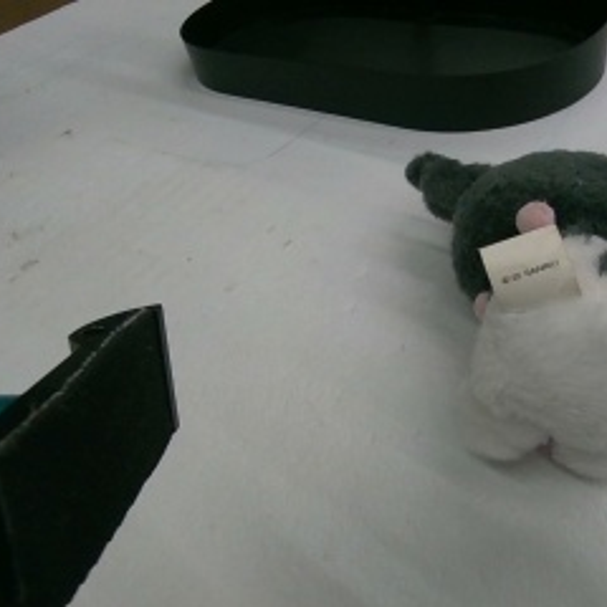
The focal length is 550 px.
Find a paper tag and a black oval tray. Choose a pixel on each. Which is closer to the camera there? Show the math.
Paper tag: pixel (529, 261), depth ≈ 12.0 cm
Black oval tray: pixel (502, 46), depth ≈ 34.7 cm
Depths: 12.0 < 34.7
Closer to the camera: paper tag
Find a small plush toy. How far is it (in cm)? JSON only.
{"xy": [580, 360], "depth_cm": 11.5}
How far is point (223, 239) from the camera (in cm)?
24.7
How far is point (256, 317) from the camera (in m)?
0.208
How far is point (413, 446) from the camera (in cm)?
16.0
